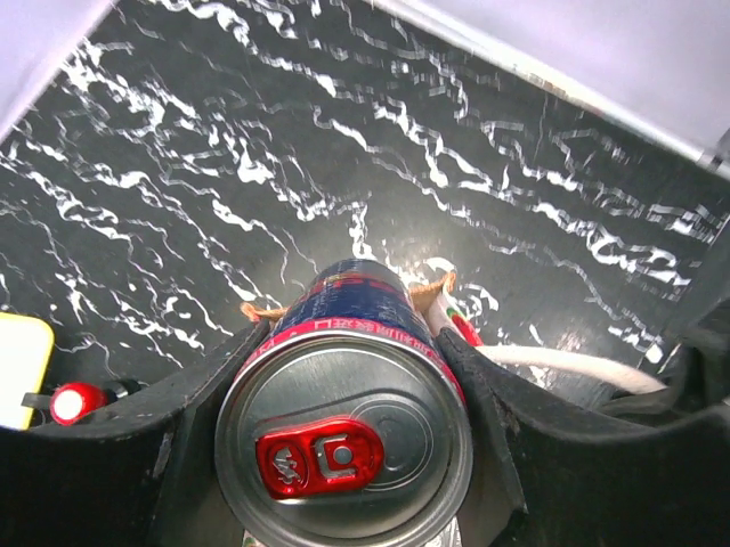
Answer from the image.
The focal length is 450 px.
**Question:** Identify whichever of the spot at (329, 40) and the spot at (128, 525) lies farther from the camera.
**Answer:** spot at (329, 40)

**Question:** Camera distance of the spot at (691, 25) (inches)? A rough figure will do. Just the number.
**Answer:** 14

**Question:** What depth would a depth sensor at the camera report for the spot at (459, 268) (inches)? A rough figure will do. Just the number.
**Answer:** 17

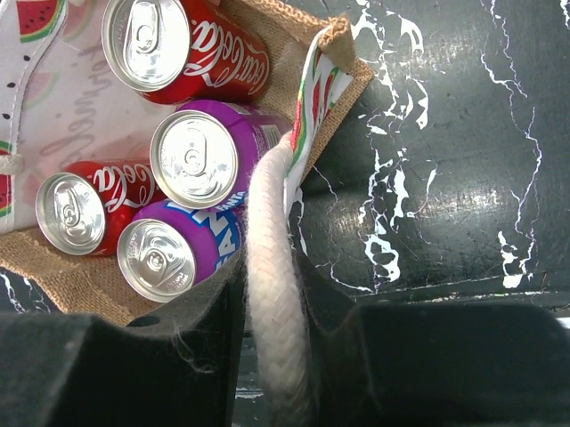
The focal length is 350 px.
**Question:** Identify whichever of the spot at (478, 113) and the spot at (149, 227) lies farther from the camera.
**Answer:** spot at (478, 113)

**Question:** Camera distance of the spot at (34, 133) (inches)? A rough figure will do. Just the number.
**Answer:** 9

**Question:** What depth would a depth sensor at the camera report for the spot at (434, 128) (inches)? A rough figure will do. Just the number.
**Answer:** 10

